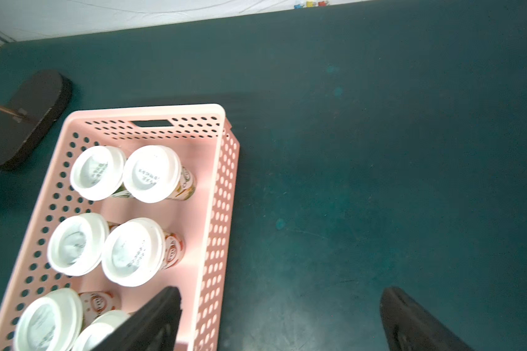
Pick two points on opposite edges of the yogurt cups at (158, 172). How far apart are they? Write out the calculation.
True size: about 6.8 cm
Endpoints: (156, 145), (161, 200)
Size in pixels = sqrt((161 - 156)^2 + (200 - 145)^2) = 55 px
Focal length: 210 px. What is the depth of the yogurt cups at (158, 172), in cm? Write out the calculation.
Depth = focal length * true size / size in pixels = 210 * 6.8 / 55 = 26.0 cm
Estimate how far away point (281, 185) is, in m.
0.32
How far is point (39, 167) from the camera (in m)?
0.42
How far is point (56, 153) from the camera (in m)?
0.30
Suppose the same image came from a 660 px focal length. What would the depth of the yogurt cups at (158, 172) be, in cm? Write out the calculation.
Depth = focal length * true size / size in pixels = 660 * 6.8 / 55 = 81.6 cm
